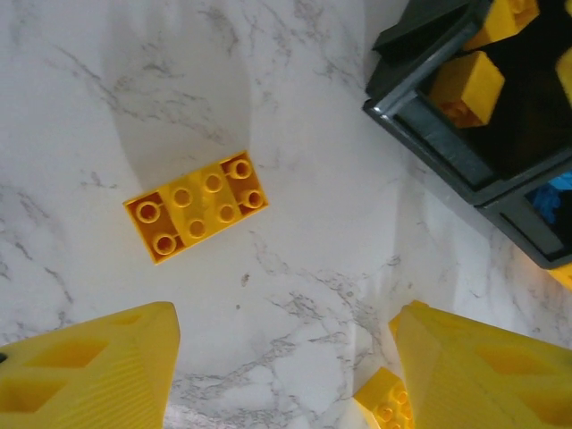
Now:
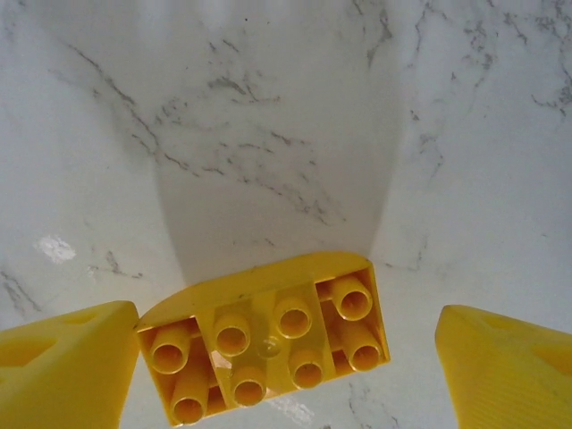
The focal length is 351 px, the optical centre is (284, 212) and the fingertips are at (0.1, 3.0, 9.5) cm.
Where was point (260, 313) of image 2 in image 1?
[194, 183]
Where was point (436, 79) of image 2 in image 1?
[265, 62]
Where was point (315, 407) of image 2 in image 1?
[237, 260]
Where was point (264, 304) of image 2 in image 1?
[195, 178]
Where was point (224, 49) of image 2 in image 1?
[150, 48]
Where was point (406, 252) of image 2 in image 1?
[268, 158]
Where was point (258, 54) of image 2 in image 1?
[169, 51]
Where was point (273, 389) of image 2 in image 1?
[210, 228]
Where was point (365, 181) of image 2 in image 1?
[238, 118]
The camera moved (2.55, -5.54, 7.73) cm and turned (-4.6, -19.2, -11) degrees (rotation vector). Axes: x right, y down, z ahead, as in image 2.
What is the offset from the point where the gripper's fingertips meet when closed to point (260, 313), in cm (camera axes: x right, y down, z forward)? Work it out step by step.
Same point in image 1: (194, 183)
Lens distortion: small
Corrected for the turn = (194, 183) rotated by (4.6, 19.2, 11) degrees = (322, 150)
Disparity in y = 150 - 313 = -163 px
Pixels from centre = 150 - 212 = -62 px
Depth = (focal length * move down - pixels from centre * move ahead) / disparity = (351 * (-5.54) - (-62) * 7.73) / (-163) = (-1944.54 - (-479.26)) / (-163) = -1465.28 / (-163) = 9.0 cm
Right of the camera = (x - centre x) * depth / focal length = (260 - 284) * 9.0 / 351 = -0.6 cm
Down from the camera = (y - centre y) * depth / focal length = (313 - 212) * 9.0 / 351 = 2.6 cm
From the fingertips = (right, down, depth) - fingertips = (-0.6, 2.6, 9.0) - (0.1, 3.0, 9.5) = (-0.7, -0.4, -0.5) cm
If I closed now, would that point be between the fingertips? yes
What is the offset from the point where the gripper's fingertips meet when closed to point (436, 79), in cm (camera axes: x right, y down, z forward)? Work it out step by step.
Same point in image 1: (265, 62)
Lens distortion: small
Corrected for the turn = (265, 62) rotated by (4.6, 19.2, 11) degrees = (422, 29)
Disparity in y = 29 - 79 = -50 px
Pixels from centre = 29 - 212 = -183 px
Depth = (focal length * move down - pixels from centre * move ahead) / disparity = (351 * (-5.54) - (-183) * 7.73) / (-50) = (-1944.54 - (-1414.59)) / (-50) = -529.95 / (-50) = 10.6 cm
Right of the camera = (x - centre x) * depth / focal length = (436 - 284) * 10.6 / 351 = 4.6 cm
Down from the camera = (y - centre y) * depth / focal length = (79 - 212) * 10.6 / 351 = -4.0 cm
From the fingertips = (right, down, depth) - fingertips = (4.6, -4.0, 10.6) - (0.1, 3.0, 9.5) = (4.5, -7.0, 1.1) cm
If I closed now, would that point be between the fingertips? no
